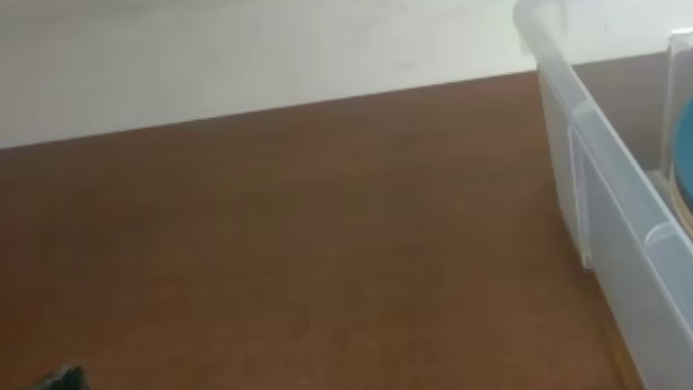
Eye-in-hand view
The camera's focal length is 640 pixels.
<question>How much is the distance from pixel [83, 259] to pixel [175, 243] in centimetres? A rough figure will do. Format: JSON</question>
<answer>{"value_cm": 7}</answer>
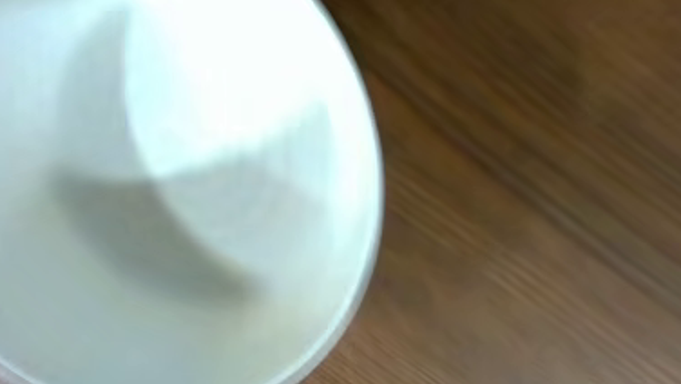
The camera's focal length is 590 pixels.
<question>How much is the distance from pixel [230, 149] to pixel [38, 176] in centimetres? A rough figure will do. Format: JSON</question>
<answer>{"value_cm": 6}</answer>
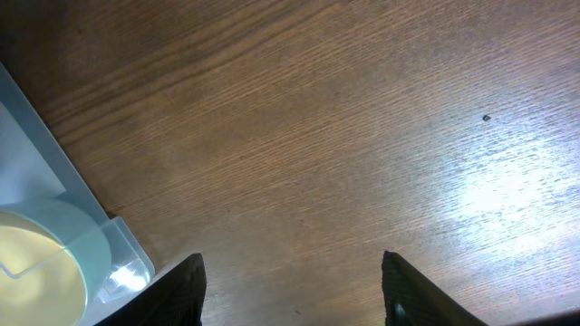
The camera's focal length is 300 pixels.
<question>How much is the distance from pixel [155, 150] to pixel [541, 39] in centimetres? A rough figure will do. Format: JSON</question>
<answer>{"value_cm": 29}</answer>
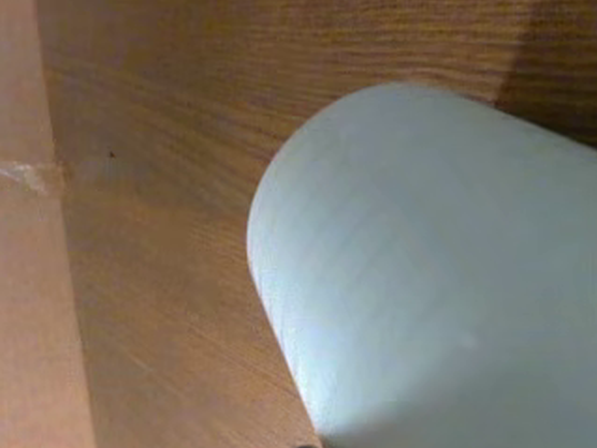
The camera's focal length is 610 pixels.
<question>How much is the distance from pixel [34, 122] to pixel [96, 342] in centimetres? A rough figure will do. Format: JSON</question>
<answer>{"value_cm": 15}</answer>
